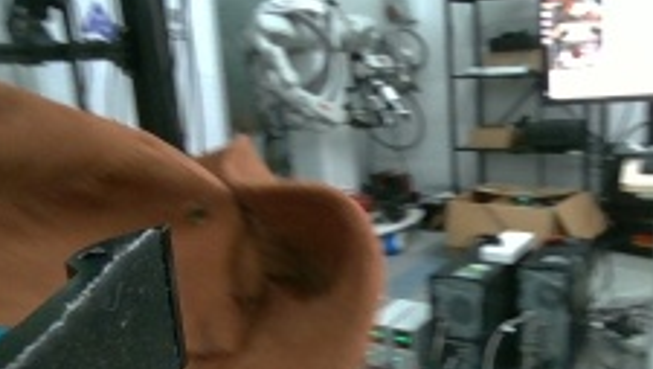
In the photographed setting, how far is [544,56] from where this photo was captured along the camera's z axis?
1.691 m

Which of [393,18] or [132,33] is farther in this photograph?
[393,18]

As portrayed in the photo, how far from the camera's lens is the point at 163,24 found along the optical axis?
1448mm

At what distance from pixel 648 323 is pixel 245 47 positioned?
2.067m

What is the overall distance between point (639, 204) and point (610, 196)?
0.421 feet

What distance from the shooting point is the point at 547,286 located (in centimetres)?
170.5

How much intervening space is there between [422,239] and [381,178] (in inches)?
16.25

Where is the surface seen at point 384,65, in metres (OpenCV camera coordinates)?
(0.308, -0.610, 3.284)

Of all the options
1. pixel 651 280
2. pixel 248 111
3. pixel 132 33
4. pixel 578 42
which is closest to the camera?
pixel 132 33

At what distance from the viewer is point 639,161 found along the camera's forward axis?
147.1cm

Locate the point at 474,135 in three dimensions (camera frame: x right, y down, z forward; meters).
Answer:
(0.766, -0.253, 3.206)

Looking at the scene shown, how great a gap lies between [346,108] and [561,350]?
1.723 m

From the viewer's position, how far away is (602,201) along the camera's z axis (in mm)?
2713

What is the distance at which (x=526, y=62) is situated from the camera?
3088 mm

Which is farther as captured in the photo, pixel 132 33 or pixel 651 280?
pixel 651 280

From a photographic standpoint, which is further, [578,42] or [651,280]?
[651,280]

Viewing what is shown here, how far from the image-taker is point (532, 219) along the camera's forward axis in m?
2.562

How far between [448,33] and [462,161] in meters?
0.713

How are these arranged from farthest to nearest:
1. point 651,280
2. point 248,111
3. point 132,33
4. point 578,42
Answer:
point 248,111, point 651,280, point 578,42, point 132,33

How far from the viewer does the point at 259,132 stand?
328.8 centimetres

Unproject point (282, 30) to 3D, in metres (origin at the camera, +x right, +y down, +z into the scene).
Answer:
(-0.190, -0.707, 3.010)

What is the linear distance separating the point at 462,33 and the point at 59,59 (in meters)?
2.503

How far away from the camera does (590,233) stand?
8.475 feet
